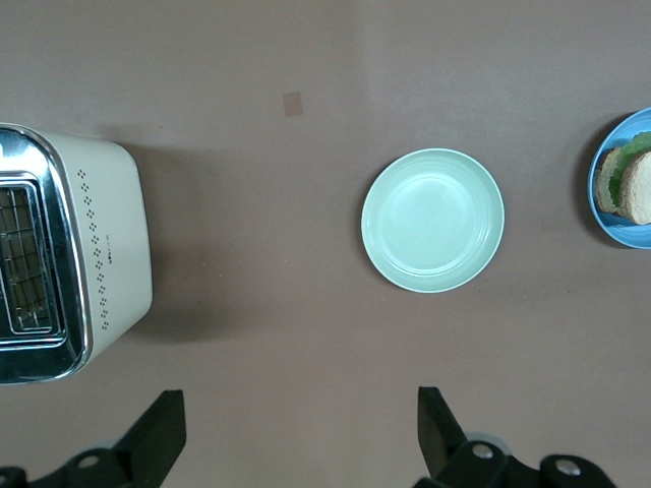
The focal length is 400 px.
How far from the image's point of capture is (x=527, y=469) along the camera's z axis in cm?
10.4

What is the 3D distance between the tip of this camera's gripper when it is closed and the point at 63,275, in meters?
0.317

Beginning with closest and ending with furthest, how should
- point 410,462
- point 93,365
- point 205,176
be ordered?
point 205,176 → point 93,365 → point 410,462

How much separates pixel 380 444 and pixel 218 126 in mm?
537

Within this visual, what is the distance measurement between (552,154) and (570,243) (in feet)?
0.441

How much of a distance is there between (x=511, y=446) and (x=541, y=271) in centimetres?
29.3

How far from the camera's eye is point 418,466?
63.4 cm

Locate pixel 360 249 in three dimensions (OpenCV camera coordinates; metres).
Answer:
(0.045, 0.002, 0.563)

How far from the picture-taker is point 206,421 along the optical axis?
601mm

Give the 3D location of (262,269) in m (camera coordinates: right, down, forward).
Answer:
(-0.094, 0.031, 0.561)

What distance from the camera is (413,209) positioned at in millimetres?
549

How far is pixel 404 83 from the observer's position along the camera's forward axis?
0.524m

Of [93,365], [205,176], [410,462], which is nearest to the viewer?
[205,176]

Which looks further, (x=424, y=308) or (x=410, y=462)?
(x=410, y=462)

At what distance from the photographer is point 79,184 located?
0.378 metres

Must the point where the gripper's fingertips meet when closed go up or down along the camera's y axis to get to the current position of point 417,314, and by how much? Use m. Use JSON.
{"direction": "down", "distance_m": 0.037}

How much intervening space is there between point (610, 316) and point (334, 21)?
23.29 inches

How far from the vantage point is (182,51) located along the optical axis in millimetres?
504

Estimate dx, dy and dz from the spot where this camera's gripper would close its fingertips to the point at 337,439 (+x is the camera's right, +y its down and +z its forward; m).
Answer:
(0.023, 0.240, 0.454)

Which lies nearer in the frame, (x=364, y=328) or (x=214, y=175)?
(x=214, y=175)

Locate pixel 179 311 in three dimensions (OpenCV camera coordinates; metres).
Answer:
(-0.215, 0.092, 0.566)

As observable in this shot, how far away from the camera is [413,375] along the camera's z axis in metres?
0.603

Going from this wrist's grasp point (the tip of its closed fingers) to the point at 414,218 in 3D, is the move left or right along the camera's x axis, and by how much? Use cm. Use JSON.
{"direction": "right", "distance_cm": 13.0}

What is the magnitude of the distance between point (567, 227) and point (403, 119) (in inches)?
11.35

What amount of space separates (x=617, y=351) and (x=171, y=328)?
68.5 cm

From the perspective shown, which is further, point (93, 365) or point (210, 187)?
point (93, 365)

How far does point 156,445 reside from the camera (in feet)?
0.409
